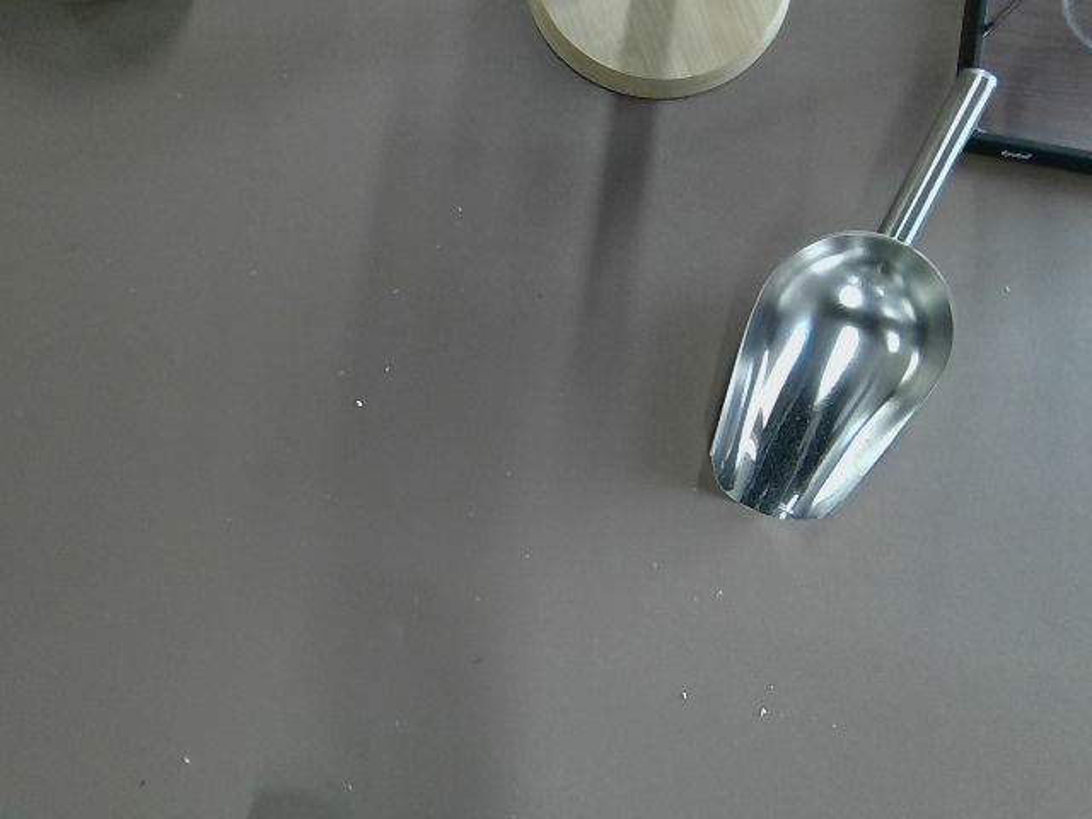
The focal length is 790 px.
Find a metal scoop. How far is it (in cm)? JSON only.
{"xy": [847, 340], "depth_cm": 39.2}
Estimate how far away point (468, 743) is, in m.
0.40
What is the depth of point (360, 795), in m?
0.40
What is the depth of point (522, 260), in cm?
42.8
